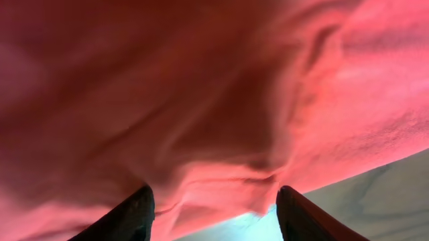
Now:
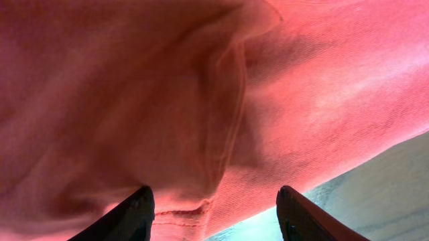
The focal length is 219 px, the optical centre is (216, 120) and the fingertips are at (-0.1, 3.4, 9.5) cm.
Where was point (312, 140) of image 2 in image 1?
[374, 127]
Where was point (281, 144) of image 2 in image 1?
[345, 127]
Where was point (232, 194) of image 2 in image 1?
[297, 168]
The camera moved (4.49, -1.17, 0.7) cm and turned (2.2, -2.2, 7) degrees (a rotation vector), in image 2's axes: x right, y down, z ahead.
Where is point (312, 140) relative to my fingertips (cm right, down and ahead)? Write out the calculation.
Same point in image 1: (374, 127)
Lens distortion: small
Corrected for the turn = (374, 127) rotated by (-2.2, 2.2, -7) degrees = (387, 115)
Shift in x = 387 - 312 = 75 px
Pixels from centre = 387 - 216 = 171 px
Depth = (focal length × move right - pixels from centre × move ahead) / shift = (219 × 4.49 - 171 × 0.7) / 75 = (983.31 - 119.7) / 75 = 863.61 / 75 = 11.5 cm
Right of the camera = (x - centre x) × depth / focal length = (312 - 216) × 11.5 / 219 = 5.0 cm
Down from the camera = (y - centre y) × depth / focal length = (140 - 120) × 11.5 / 219 = 1.1 cm
Offset = (right, down, depth) - fingertips = (5.0, 1.1, 11.5) - (-0.1, 3.4, 9.5) = (5.1, -2.3, 2.0) cm
Between the fingers? no
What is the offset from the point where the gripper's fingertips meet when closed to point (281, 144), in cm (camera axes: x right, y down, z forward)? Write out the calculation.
Same point in image 1: (345, 127)
Lens distortion: small
Corrected for the turn = (345, 127) rotated by (-2.2, 2.2, -7) degrees = (357, 119)
Shift in x = 357 - 281 = 76 px
Pixels from centre = 357 - 216 = 141 px
Depth = (focal length × move right - pixels from centre × move ahead) / shift = (219 × 4.49 - 141 × 0.7) / 76 = (983.31 - 98.7) / 76 = 884.61 / 76 = 11.6 cm
Right of the camera = (x - centre x) × depth / focal length = (281 - 216) × 11.6 / 219 = 3.4 cm
Down from the camera = (y - centre y) × depth / focal length = (144 - 120) × 11.6 / 219 = 1.3 cm
Offset = (right, down, depth) - fingertips = (3.4, 1.3, 11.6) - (-0.1, 3.4, 9.5) = (3.5, -2.1, 2.1) cm
Between the fingers? no
